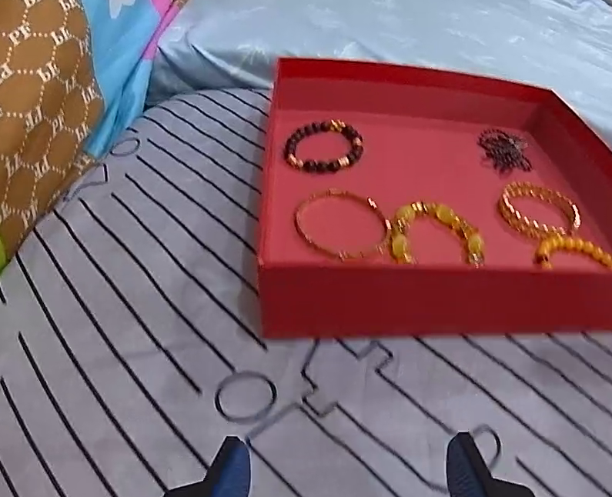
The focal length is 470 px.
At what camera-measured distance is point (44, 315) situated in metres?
0.218

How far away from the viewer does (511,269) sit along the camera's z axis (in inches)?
7.27

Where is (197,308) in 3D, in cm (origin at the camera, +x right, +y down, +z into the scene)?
(-5.3, 2.9, 22.7)

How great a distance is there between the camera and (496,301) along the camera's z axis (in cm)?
19.9

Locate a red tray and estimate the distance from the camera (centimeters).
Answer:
[469, 298], 19.7 centimeters

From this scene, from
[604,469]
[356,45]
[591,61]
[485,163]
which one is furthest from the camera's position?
[591,61]

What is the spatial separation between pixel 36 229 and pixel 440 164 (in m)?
0.284

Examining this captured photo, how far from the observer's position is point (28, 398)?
0.182m

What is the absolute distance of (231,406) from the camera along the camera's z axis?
18.8cm

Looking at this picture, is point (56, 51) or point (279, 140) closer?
point (56, 51)

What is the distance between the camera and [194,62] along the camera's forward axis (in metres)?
0.421

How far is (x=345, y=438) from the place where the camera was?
7.05 inches

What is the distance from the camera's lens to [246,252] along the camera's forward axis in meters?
0.258

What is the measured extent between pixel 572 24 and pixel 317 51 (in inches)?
24.92

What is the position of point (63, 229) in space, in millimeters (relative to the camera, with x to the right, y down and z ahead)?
(-150, -16, 267)

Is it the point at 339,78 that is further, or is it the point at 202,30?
the point at 202,30

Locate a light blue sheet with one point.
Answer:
[576, 29]

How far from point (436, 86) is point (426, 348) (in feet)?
0.819

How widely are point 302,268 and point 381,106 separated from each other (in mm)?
247
